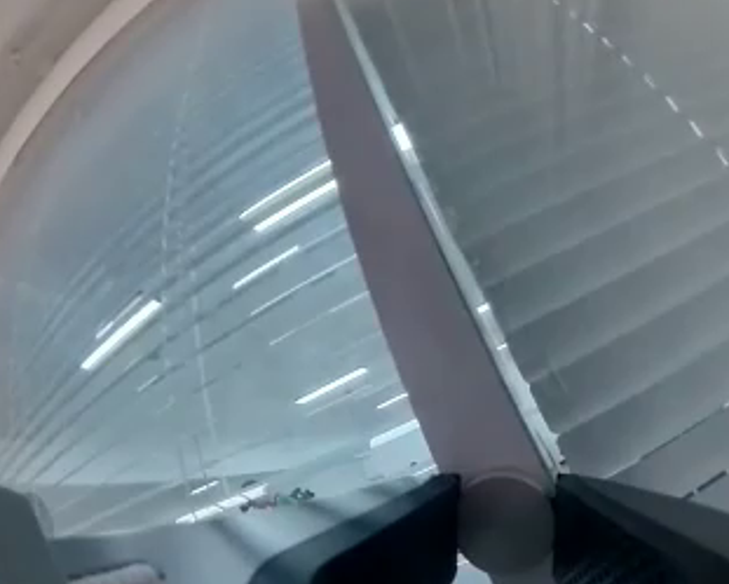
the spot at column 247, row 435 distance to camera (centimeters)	20.4
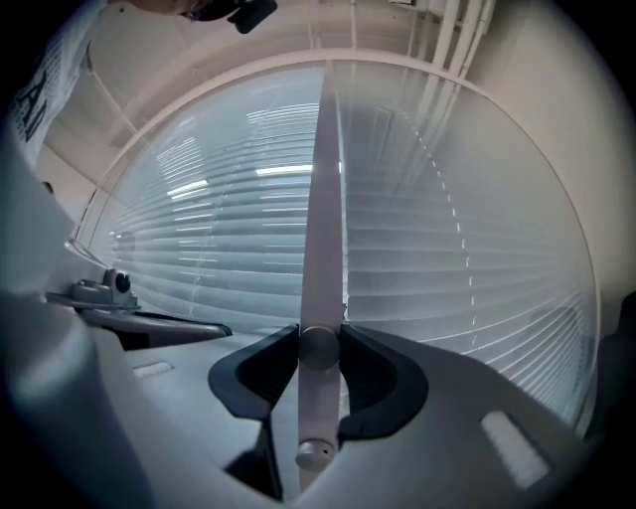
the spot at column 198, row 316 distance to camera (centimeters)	15.2
